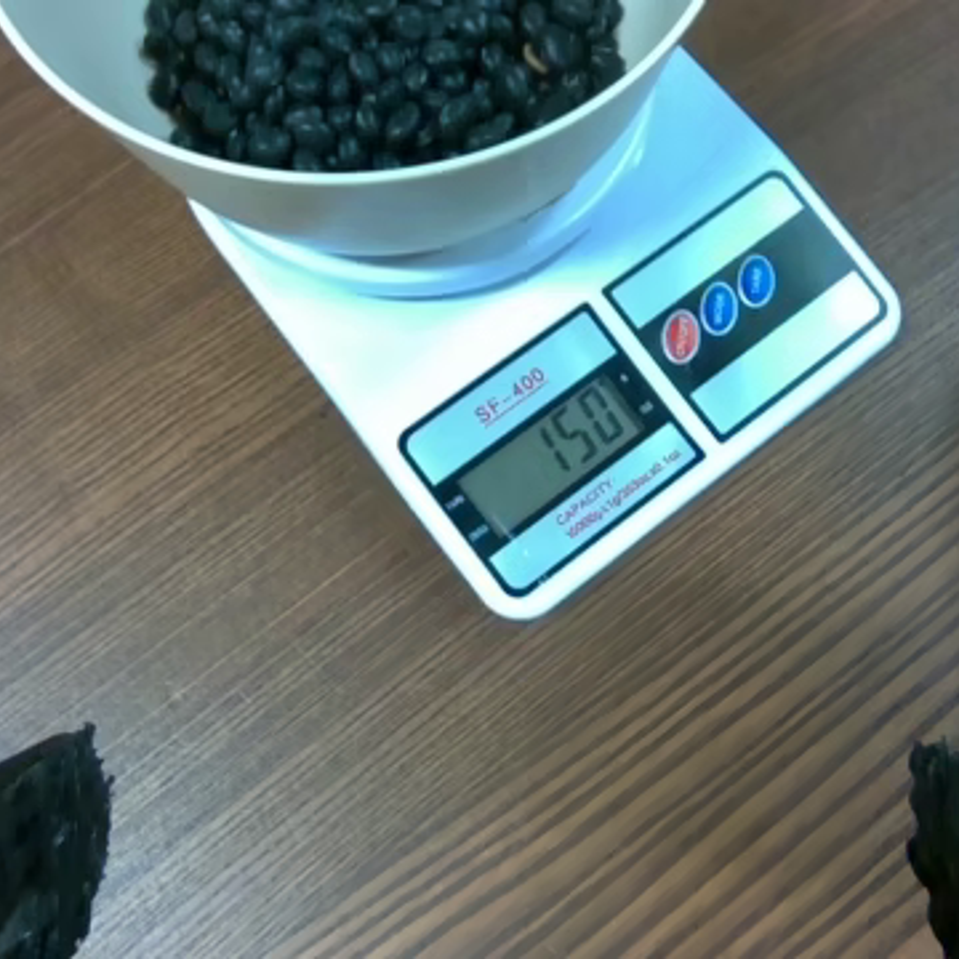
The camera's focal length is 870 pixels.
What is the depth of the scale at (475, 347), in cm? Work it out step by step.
Physical size ≈ 15.0 cm
Edge pixels: (350, 423), (746, 117)
Size in the image = sqrt((746 - 350)^2 + (423 - 117)^2) = 500 px
Depth = focal length * physical size / size in the image = 870 * 15.0 / 500 = 26.1 cm
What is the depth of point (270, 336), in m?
0.27
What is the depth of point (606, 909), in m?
0.23
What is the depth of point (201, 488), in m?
0.26
